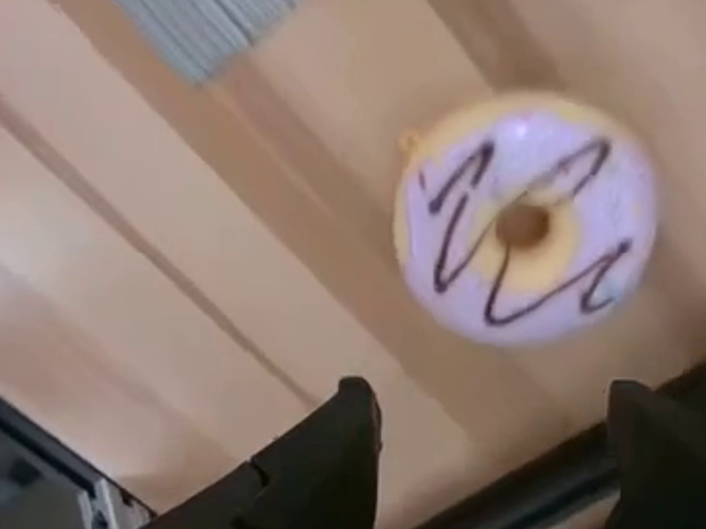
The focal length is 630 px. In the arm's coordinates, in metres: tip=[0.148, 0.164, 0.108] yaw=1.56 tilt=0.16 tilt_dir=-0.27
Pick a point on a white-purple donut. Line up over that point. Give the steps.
White-purple donut: at (526, 218)
Spot straight below the gripper: (483, 198)
Error right in the image ~ 0.014 m
Error up in the image ~ -0.010 m
Image right, in the arm's axes = (cos(yaw), sin(yaw)) = (cos(1.56), sin(1.56)) = (0.011, 1.000)
Image up, in the arm's axes = (-sin(yaw), cos(yaw)) = (-1.000, 0.011)
Move = error right * image right + error up * image up = 0.014 * (0.011, 1.000) + (-0.010) * (-1.000, 0.011) = (0.010, 0.014) m
Target = tip + move = (0.148, 0.164) + (0.010, 0.014) = (0.158, 0.178) m
Distance to move = sqrt(0.010**2 + 0.014**2) = 0.017 m
Lined up before moving (within 0.02 m)? 0.017 < 0.02, so yes
